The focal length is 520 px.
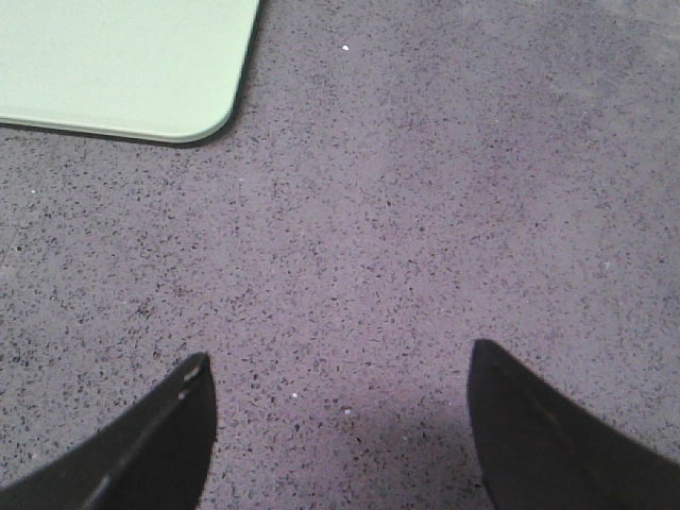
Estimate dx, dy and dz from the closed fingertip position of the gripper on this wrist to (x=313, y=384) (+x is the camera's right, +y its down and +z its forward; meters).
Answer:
(-0.015, 0.041, 0.153)

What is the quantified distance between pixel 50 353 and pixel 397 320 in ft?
0.594

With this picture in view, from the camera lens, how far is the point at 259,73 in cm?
37.9

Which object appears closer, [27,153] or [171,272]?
[171,272]

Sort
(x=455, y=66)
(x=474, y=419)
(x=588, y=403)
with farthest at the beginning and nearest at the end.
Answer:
(x=455, y=66) → (x=588, y=403) → (x=474, y=419)

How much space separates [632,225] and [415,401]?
185mm

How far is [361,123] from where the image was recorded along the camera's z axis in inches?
14.24

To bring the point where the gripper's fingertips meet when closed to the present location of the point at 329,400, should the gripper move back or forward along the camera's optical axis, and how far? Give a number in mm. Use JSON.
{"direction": "forward", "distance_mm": 149}

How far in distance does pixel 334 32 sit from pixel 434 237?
19.2 centimetres

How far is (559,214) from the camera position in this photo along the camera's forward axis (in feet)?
1.099

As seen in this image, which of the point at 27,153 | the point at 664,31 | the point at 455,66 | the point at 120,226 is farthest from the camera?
the point at 664,31

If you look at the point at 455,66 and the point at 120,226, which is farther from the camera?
the point at 455,66

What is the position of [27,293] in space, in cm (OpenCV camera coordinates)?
(-16.6, 2.7, 28.3)

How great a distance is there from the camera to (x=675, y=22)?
44.3 centimetres

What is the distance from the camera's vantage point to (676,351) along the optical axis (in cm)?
29.3

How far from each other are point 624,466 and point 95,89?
37.5 centimetres

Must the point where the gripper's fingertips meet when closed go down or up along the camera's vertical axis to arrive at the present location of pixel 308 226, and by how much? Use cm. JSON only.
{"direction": "up", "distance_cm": 4.2}

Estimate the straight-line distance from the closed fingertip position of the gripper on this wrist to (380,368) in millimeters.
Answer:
164

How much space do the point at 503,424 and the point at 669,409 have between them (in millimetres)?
238

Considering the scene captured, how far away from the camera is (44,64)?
14.35 inches

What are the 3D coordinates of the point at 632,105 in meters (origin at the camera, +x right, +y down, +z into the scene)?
(0.218, -0.101, 0.388)

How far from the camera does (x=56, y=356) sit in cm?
26.8

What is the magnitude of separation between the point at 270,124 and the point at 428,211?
122 mm

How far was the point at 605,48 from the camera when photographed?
0.419 meters

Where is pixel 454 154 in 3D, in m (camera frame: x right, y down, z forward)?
(0.079, -0.059, 0.354)

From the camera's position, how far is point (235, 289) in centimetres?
29.3
